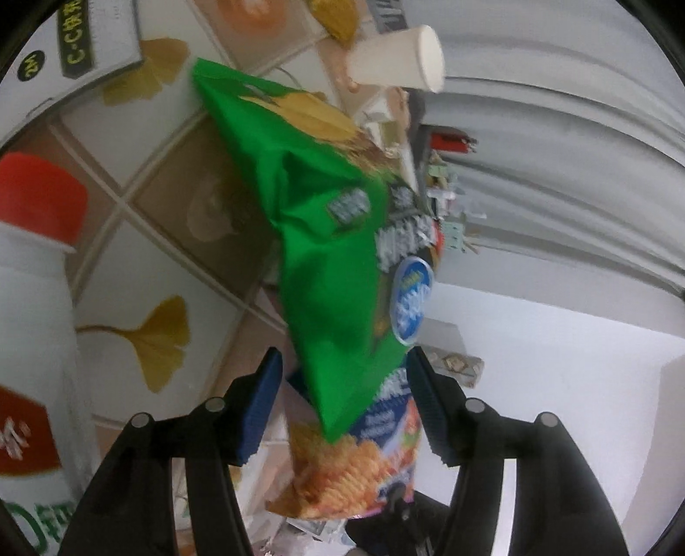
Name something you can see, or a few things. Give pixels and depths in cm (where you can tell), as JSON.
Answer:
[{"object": "red cap", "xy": [41, 197]}, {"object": "orange-and-blue snack bag", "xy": [363, 462], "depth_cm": 14.9}, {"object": "white paper cup", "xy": [395, 58]}, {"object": "green chip bag", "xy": [337, 266]}]

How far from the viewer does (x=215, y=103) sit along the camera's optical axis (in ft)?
0.307

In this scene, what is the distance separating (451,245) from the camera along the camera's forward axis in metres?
1.248

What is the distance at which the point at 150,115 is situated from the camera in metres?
0.082

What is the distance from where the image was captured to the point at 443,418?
71 millimetres

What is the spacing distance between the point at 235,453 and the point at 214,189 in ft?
0.409

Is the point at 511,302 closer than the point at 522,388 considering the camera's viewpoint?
Yes

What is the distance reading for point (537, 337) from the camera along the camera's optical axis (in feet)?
4.630

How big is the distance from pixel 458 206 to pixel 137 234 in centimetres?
128.5

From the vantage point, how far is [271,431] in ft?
0.662

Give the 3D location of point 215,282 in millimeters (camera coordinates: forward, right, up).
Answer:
(139, -72, -2)

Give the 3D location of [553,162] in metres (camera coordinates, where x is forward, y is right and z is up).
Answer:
(0.787, 0.875, 0.494)

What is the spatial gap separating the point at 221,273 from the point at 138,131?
0.092m

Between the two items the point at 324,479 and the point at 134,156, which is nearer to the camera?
the point at 134,156

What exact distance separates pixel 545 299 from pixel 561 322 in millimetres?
245

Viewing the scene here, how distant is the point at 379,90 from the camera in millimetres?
273

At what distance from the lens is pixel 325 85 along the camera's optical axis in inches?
7.46

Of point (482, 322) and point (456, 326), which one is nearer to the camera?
point (482, 322)
